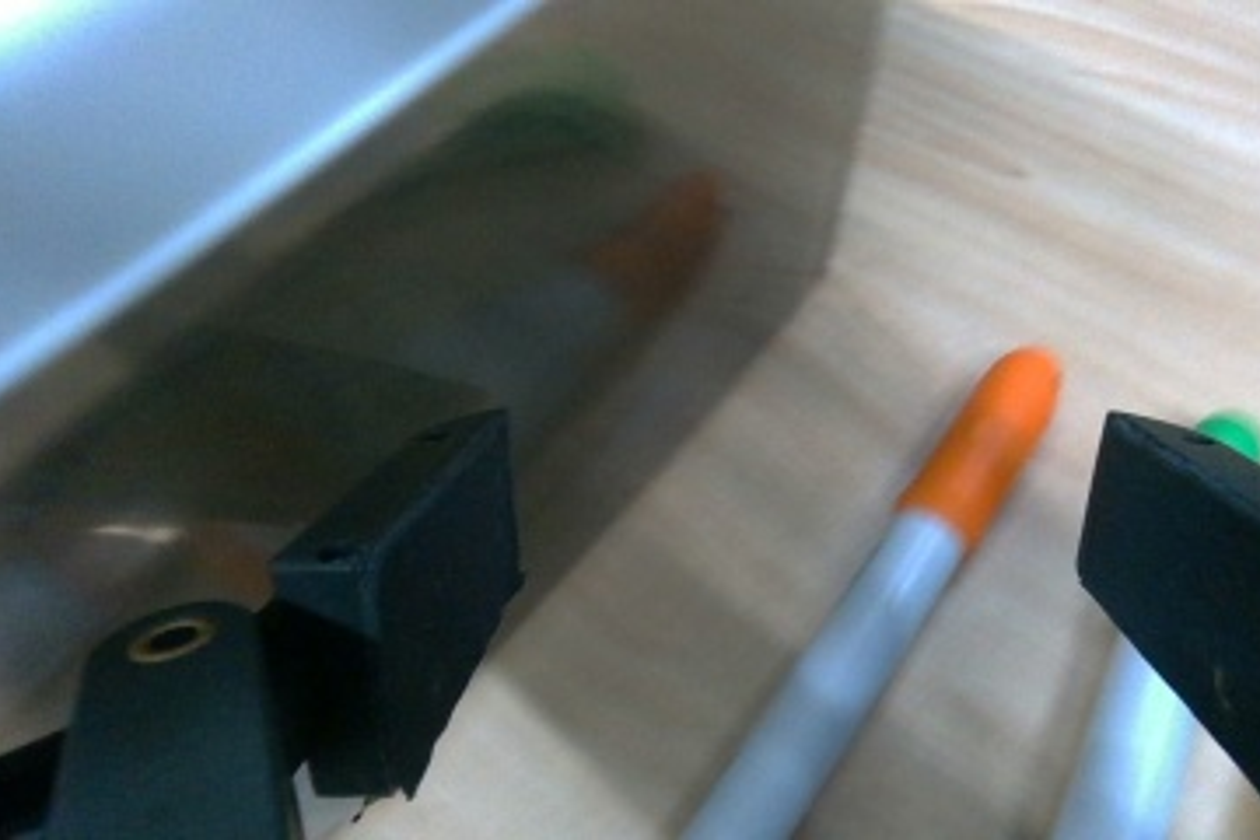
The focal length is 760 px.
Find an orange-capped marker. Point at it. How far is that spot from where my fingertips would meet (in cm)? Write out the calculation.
Where the fingertips would meet: at (783, 463), depth ≈ 11.2 cm
Orange-capped marker: at (757, 803), depth ≈ 12.0 cm
Ahead = object depth - fingertip depth = 12.0 - 11.2 = 0.8 cm
Right of the fingertips ≈ -0.3 cm
Down from the fingertips ≈ 5.4 cm
Total distance = √(ahead² + right² + down²) = √(0.8² + (-0.3)² + 5.4²) = 5.5 cm
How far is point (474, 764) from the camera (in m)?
0.137
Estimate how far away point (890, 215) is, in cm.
19.6
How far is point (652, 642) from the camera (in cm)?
14.6
